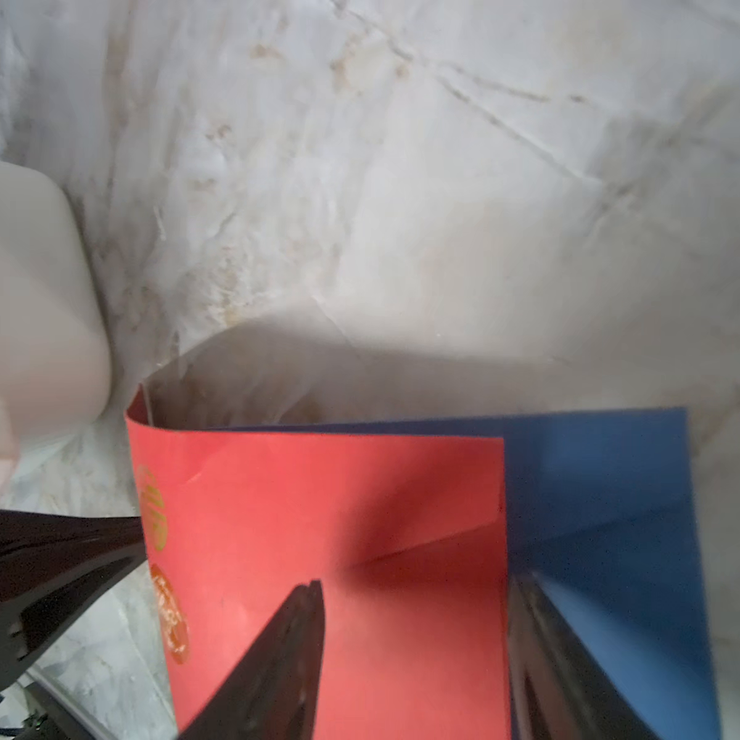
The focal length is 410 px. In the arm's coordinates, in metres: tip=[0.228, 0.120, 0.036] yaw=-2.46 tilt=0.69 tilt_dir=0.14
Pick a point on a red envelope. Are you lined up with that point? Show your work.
Red envelope: pixel (237, 530)
Spot straight below the gripper: (442, 579)
Offset right in the image ≈ -0.075 m
Offset up in the image ≈ -0.007 m (measured in the arm's xy plane; from this camera angle, the point appears above the landing spot)
Image right, in the arm's axes = (cos(yaw), sin(yaw)) = (cos(-2.46), sin(-2.46)) = (-0.777, -0.630)
Image up, in the arm's axes = (-sin(yaw), cos(yaw)) = (0.630, -0.777)
Move = offset right × image right + offset up × image up = -0.075 × (-0.777, -0.630) + (-0.007) × (0.630, -0.777) = (0.054, 0.053) m
Goal = tip + move = (0.228, 0.120) + (0.054, 0.053) = (0.282, 0.173) m
Length of the move = √(0.054² + 0.053²) = 0.076 m
Lined up (within 0.02 m)? 0.076 ≥ 0.02, so no
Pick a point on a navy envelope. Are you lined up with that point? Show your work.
Navy envelope: pixel (599, 476)
Spot straight below the gripper: (442, 579)
Offset right in the image ≈ 0.032 m
Offset up in the image ≈ 0.028 m
Image right, in the arm's axes = (cos(yaw), sin(yaw)) = (cos(-2.46), sin(-2.46)) = (-0.777, -0.630)
Image up, in the arm's axes = (-sin(yaw), cos(yaw)) = (0.630, -0.777)
Move = offset right × image right + offset up × image up = 0.032 × (-0.777, -0.630) + 0.028 × (0.630, -0.777) = (-0.007, -0.042) m
Goal = tip + move = (0.228, 0.120) + (-0.007, -0.042) = (0.221, 0.078) m
Length of the move = √((-0.007)² + (-0.042)²) = 0.043 m
Lined up (within 0.02 m)? 0.043 ≥ 0.02, so no
